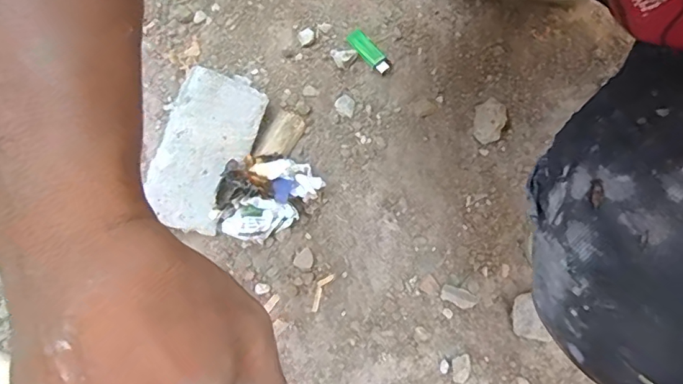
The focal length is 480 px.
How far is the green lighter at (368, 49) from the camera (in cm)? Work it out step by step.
Endpoints: (351, 33), (388, 71)
Actual size ≈ 7.5 cm
Apparent size = √((388 - 351)² + (71 - 33)²) = 53 px
Distance from the camera = focal length · actual size / apparent size = 480 · 7.5 / 53 = 67.9 cm
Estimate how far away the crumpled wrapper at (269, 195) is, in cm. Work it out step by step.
Endpoints: (216, 186), (324, 186)
Actual size ≈ 13.6 cm
Apparent size = 324 - 216 = 108 px
Distance from the camera = focal length · actual size / apparent size = 480 · 13.6 / 108 = 60.4 cm
